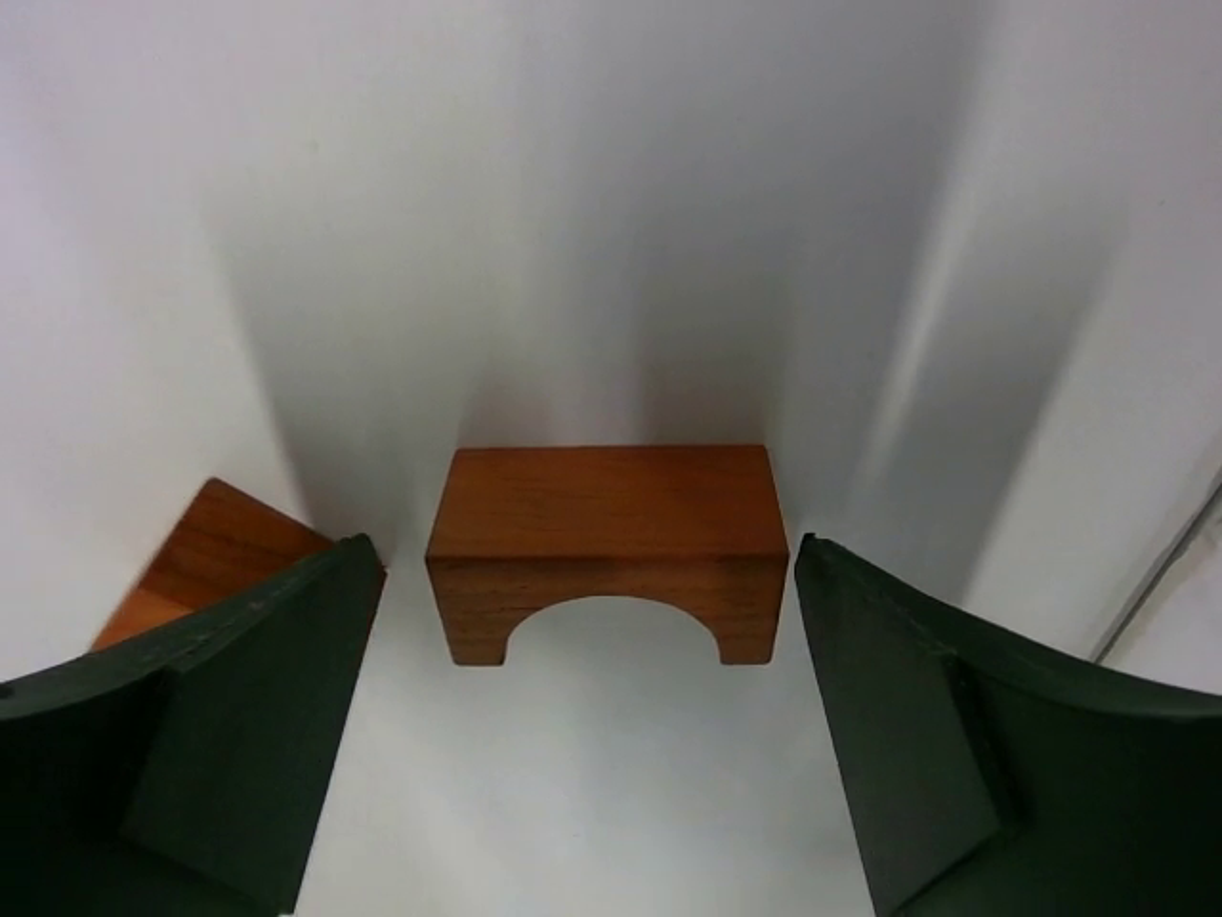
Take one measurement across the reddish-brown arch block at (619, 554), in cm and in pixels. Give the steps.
Real size ~ 5.9 cm
Edge pixels: (426, 554), (787, 554)
Size in pixels = 787 - 426 = 361 px
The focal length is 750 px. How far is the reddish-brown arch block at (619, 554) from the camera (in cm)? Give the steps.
Depth = focal length * real size / size in pixels = 750 * 5.9 / 361 = 12.3 cm
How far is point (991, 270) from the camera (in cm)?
11.8
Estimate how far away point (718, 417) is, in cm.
13.7
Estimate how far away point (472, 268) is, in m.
0.120
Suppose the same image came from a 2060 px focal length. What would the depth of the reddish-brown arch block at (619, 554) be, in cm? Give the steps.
Depth = focal length * real size / size in pixels = 2060 * 5.9 / 361 = 33.7 cm
